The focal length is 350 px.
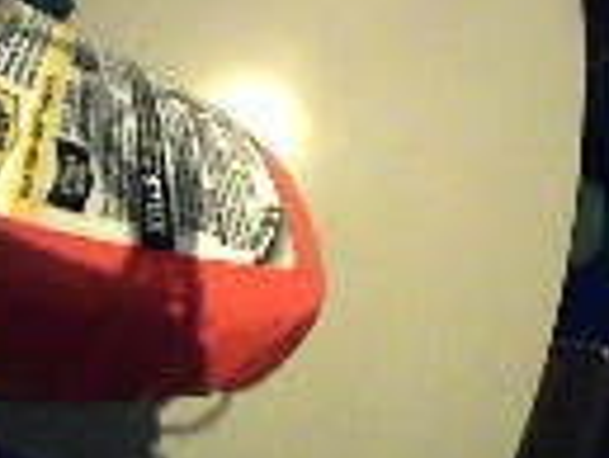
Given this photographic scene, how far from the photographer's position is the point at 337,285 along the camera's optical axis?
23.4 cm

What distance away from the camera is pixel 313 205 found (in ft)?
0.760

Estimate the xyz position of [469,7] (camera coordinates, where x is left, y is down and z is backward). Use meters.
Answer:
(-0.164, -0.220, -0.290)

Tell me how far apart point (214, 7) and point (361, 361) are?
26.1 cm

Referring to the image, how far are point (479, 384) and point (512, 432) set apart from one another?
76 mm

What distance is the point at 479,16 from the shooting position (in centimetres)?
29.3

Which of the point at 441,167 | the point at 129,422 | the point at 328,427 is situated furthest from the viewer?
the point at 441,167

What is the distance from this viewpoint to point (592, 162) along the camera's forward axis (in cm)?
108.8

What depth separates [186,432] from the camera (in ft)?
0.660

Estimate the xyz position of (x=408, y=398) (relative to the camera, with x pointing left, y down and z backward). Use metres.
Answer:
(-0.072, 0.126, -0.246)

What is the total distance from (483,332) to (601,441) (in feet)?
3.564

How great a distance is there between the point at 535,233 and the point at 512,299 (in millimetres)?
69

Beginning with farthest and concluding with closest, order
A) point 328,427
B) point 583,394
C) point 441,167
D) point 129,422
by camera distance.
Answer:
1. point 583,394
2. point 441,167
3. point 328,427
4. point 129,422

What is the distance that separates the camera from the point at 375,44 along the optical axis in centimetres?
25.2

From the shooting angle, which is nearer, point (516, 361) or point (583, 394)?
point (516, 361)

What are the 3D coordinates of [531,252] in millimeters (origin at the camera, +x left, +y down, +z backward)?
(-206, 29, -291)

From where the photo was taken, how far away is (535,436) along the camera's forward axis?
0.700 meters

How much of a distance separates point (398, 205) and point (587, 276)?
1.394 meters

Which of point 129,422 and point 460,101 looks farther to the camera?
point 460,101

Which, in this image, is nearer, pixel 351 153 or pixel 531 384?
pixel 351 153

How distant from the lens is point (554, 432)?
725mm

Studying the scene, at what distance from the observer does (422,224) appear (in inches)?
10.08

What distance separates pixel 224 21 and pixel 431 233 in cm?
21.5
